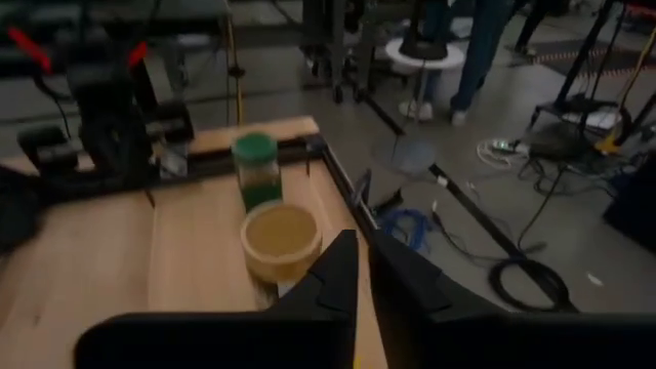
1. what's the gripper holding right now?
nothing that can be seen
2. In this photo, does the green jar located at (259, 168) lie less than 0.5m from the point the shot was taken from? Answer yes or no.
Yes
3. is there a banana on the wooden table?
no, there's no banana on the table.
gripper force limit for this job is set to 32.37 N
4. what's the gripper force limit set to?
32.37 N
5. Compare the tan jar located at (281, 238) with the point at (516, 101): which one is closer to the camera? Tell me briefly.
That would be the tan jar located at (281, 238).
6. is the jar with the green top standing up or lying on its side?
it's standing upright.
